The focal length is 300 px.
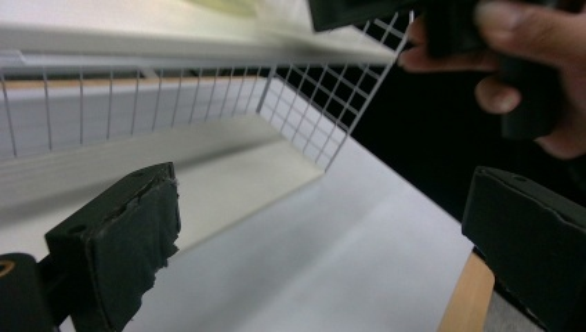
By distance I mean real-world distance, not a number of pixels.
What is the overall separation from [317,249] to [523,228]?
0.284 metres

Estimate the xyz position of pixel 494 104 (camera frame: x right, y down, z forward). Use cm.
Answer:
(11.2, -3.4, 16.4)

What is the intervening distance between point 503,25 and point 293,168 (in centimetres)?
30.5

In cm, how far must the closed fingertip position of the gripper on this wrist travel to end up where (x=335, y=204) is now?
31.4

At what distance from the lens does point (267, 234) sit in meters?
0.329

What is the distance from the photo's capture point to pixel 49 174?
260 millimetres

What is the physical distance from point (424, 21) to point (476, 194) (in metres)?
0.132

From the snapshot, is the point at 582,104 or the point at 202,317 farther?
the point at 202,317

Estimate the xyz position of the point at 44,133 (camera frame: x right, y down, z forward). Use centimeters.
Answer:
(-25.4, -3.3, 30.5)

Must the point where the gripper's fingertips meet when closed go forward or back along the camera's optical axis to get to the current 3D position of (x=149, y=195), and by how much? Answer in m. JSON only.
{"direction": "back", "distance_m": 0.046}

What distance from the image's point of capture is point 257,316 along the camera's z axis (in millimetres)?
257

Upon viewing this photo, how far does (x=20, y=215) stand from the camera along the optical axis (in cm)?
22.6

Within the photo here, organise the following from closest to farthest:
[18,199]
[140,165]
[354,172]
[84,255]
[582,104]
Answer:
[84,255] → [582,104] → [18,199] → [140,165] → [354,172]

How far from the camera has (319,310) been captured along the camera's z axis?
0.938ft

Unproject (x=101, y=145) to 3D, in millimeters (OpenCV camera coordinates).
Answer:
(-197, -20, 309)

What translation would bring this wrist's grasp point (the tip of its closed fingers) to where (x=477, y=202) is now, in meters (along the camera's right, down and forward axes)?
(0.042, 0.004, -0.028)

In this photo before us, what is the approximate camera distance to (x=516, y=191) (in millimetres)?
74

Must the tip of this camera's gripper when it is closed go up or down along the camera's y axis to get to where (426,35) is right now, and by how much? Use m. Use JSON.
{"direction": "up", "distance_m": 0.085}

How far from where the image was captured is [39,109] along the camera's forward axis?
32.6 centimetres

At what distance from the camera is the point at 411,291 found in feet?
1.150

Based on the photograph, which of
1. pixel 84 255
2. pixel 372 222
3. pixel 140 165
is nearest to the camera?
pixel 84 255

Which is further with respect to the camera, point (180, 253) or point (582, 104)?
point (180, 253)

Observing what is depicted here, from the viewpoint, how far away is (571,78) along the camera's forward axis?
152mm

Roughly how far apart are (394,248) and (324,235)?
0.348ft

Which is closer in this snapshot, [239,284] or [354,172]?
[239,284]

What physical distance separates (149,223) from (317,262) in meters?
0.283

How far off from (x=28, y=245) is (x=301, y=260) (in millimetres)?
232
